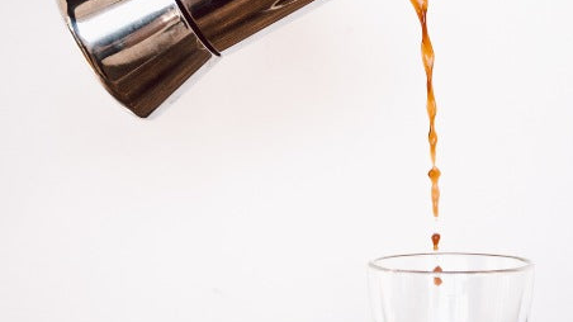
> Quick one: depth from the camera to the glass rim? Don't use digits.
Fifty-eight centimetres.
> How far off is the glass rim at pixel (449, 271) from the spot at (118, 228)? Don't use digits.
Twenty-nine centimetres.
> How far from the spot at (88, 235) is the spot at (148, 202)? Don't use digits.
Five centimetres.
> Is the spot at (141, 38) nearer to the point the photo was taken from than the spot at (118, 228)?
Yes.
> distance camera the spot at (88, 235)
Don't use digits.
Seventy-eight centimetres.
